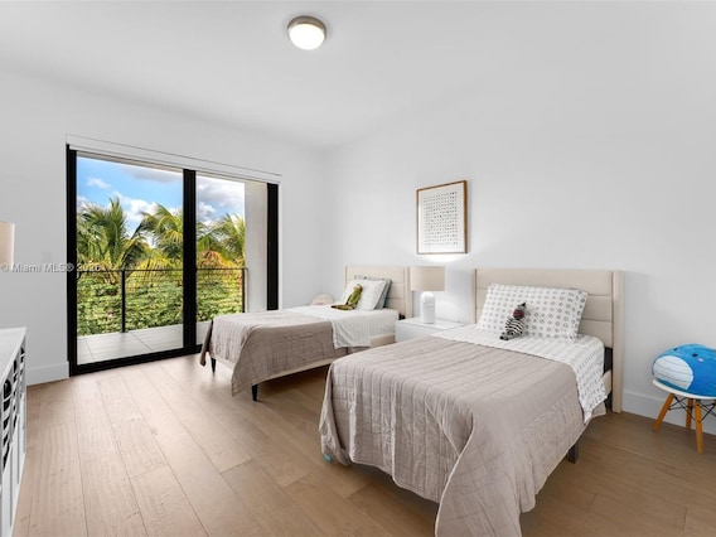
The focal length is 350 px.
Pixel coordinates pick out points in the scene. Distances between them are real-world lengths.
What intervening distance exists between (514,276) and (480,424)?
2.09 metres

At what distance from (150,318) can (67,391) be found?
1249mm

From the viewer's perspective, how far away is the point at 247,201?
4745 mm

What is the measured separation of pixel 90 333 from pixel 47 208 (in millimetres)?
1413

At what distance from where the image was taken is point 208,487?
1751 millimetres

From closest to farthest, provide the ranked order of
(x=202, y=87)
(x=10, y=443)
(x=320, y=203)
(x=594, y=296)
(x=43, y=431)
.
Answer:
(x=10, y=443), (x=43, y=431), (x=594, y=296), (x=202, y=87), (x=320, y=203)

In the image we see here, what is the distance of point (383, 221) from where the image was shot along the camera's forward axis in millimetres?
4405

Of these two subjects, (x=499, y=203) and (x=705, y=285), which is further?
(x=499, y=203)

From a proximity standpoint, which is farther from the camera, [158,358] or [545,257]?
[158,358]

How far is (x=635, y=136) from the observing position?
2.63 metres

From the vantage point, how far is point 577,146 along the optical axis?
2.88 meters

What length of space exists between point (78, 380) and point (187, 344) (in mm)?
1085

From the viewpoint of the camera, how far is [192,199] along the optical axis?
4049 millimetres

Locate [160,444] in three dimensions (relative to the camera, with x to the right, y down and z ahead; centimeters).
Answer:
(-123, 110, 213)

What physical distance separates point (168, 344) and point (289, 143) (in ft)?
10.1

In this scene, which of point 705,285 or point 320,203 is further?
point 320,203

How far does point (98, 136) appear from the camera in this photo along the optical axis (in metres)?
3.37

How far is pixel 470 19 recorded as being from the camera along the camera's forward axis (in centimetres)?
245

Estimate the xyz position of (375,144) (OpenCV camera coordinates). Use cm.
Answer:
(21, -159, 451)

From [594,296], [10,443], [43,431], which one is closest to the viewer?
[10,443]

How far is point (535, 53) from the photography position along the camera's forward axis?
9.51 feet

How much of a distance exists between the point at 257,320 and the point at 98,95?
8.99 ft

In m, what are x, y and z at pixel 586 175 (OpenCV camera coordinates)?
(1.79, -0.73, 2.84)
